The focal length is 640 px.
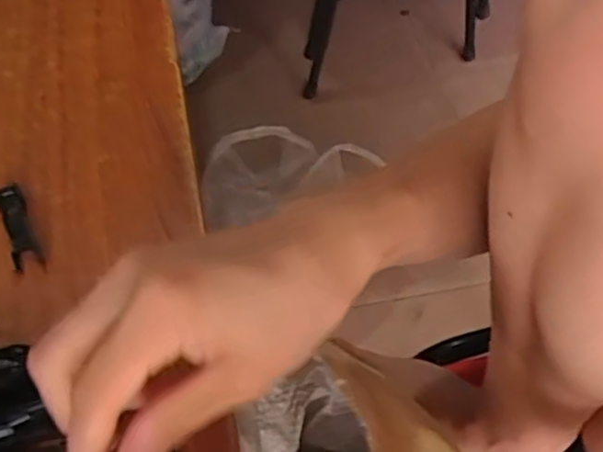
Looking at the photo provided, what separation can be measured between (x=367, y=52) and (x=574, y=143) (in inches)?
43.52

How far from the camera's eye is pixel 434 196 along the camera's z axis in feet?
0.966

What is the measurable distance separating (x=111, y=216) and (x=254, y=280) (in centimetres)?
14.6

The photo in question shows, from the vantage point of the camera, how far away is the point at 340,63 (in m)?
1.231

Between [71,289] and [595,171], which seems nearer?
[595,171]

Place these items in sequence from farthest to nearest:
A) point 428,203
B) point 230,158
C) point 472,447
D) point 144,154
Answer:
point 230,158
point 472,447
point 144,154
point 428,203

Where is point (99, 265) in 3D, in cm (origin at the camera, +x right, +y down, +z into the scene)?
(-10.0, 1.9, 31.1)

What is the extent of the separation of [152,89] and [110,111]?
29 mm

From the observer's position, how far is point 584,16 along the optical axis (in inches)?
6.69

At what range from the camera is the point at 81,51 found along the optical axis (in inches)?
16.20

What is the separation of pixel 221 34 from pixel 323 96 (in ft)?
0.894

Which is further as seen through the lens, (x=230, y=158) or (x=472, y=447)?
(x=230, y=158)

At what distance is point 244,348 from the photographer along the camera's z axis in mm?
210

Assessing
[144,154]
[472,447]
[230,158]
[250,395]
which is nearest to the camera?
[250,395]

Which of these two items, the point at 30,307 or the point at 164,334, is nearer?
the point at 164,334

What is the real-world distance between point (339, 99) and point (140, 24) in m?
0.894

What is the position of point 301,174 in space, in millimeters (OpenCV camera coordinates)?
(0, -73, 897)

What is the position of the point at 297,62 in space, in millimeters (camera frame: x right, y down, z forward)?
(-9, -335, 1308)

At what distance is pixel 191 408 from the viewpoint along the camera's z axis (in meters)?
0.215

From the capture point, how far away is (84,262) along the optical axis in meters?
0.312

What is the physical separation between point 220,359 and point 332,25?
1.022 meters

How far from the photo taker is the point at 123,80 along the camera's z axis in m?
0.389

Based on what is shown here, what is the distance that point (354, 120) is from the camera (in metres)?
1.338
